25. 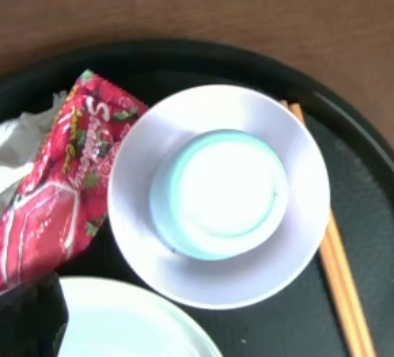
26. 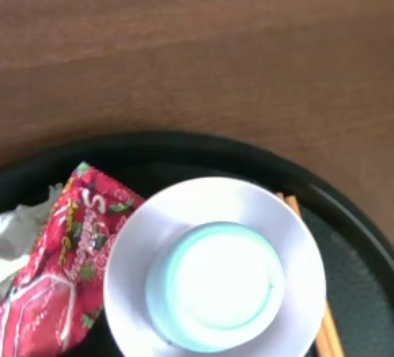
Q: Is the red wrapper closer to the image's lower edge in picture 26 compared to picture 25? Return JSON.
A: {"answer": "yes"}
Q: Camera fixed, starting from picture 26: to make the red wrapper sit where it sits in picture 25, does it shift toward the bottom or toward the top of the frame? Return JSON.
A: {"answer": "toward the top"}
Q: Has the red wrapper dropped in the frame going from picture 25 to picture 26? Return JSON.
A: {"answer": "yes"}
